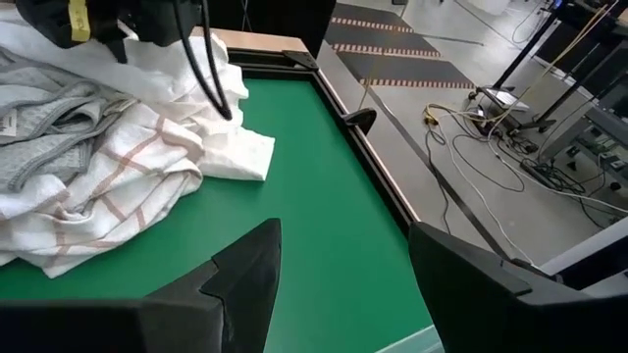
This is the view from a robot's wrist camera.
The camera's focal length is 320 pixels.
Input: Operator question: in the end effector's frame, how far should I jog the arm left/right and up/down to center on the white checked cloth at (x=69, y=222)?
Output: left 8.6 inches; down 2.9 inches
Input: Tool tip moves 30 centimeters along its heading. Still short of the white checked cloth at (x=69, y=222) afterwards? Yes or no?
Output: no
